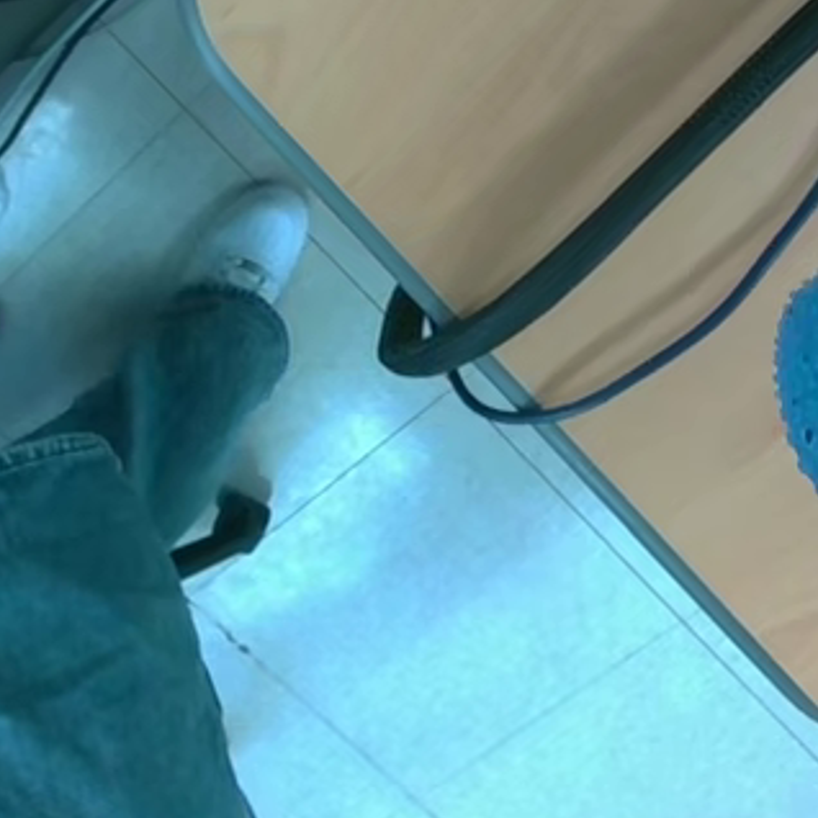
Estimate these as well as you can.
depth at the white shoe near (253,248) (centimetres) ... 106.5
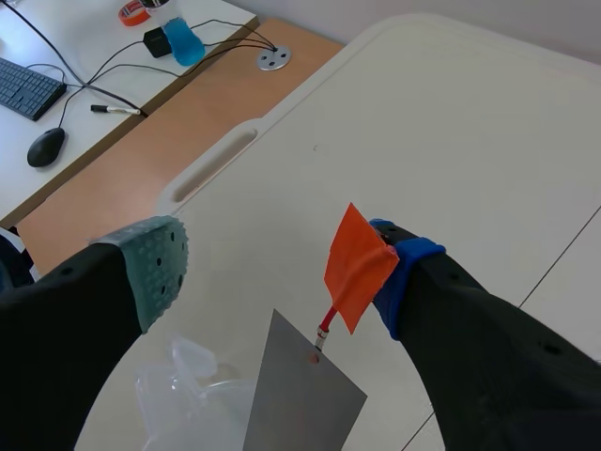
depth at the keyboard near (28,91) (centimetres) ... 88.6
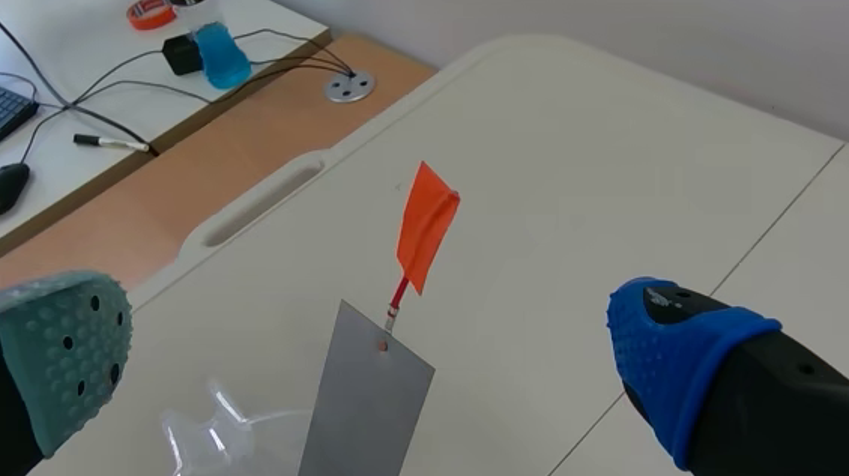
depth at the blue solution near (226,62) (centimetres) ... 88.6
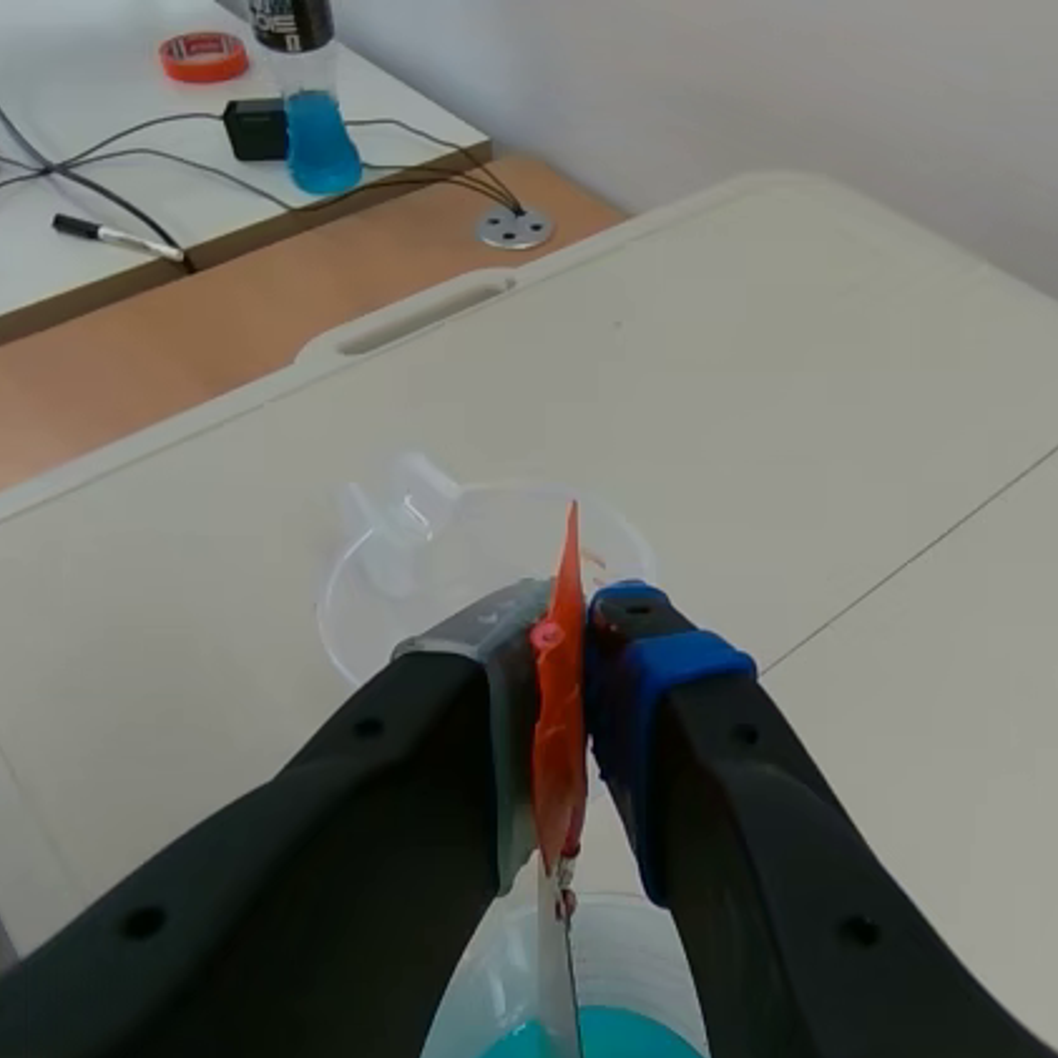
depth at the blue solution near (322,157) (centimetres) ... 95.2
